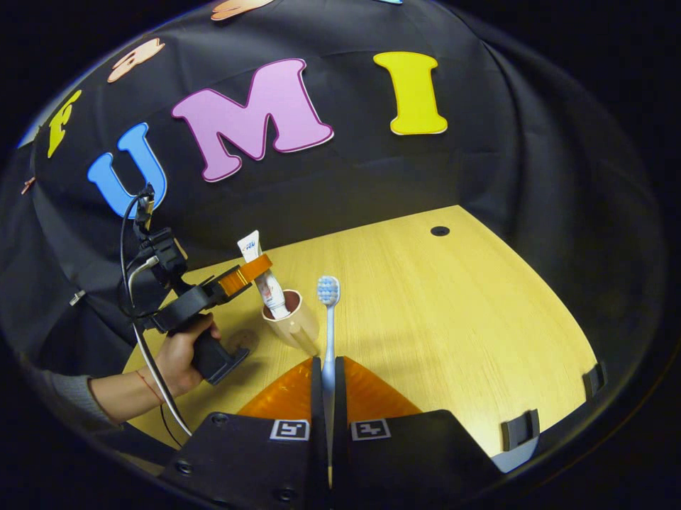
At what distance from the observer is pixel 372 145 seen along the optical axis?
0.517 metres

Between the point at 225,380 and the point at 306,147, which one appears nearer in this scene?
the point at 225,380

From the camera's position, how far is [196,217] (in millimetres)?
600

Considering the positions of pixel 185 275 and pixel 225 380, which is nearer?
pixel 225 380

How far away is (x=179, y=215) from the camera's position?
1.915 ft

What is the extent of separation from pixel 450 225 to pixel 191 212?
2.507ft

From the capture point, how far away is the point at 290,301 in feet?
1.313

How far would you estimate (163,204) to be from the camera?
0.541 m

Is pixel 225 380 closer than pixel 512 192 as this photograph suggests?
Yes

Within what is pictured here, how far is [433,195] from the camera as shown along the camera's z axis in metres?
0.630

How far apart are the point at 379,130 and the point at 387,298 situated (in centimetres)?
45.1

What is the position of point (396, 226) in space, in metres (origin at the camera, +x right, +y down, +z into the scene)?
(0.164, -0.096, 0.655)

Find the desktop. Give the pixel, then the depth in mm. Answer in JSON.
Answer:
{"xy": [438, 318], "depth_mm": 355}

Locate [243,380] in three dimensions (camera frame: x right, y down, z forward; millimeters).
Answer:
(-177, 266, 339)

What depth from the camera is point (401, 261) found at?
515mm

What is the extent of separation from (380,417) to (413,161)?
629mm

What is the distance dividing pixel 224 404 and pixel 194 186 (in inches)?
24.42

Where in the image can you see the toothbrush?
(328, 333)

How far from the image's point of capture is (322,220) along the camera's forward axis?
2.207 ft
